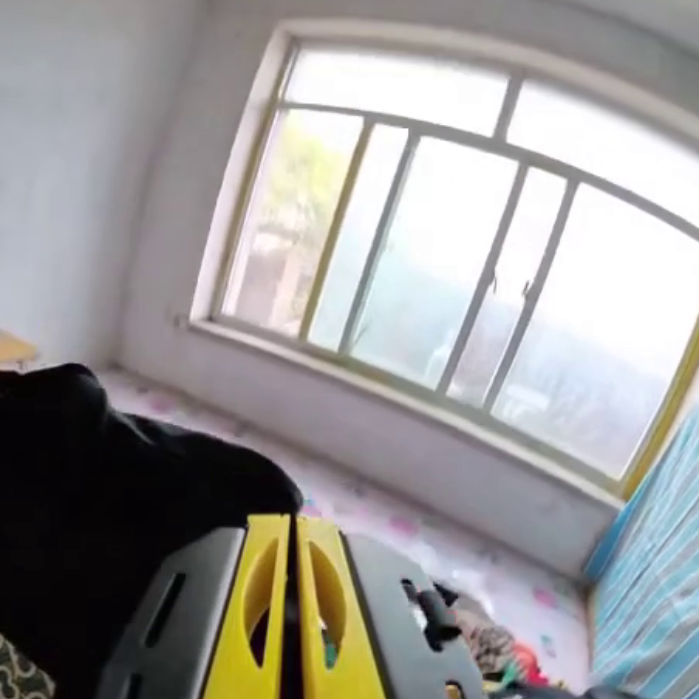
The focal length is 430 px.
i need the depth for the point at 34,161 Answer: Approx. 161.8 centimetres.
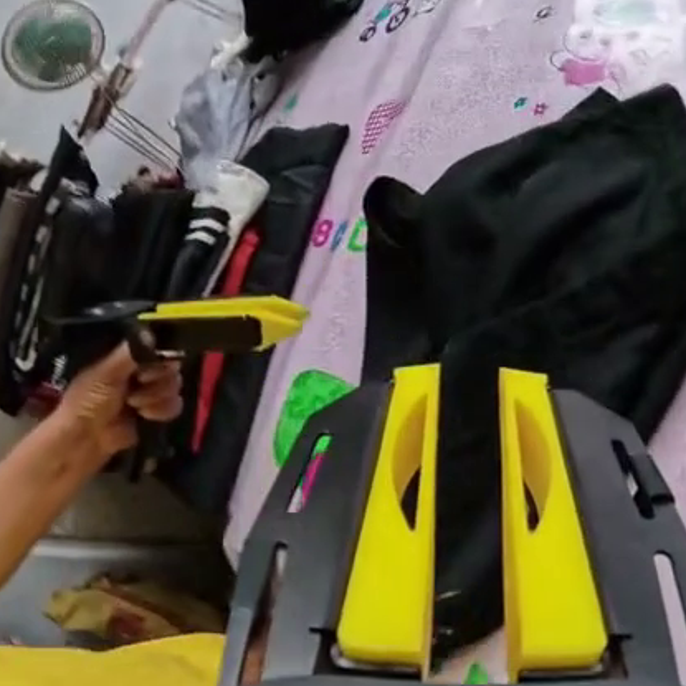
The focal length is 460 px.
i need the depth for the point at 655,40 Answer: Approx. 27.3 centimetres.
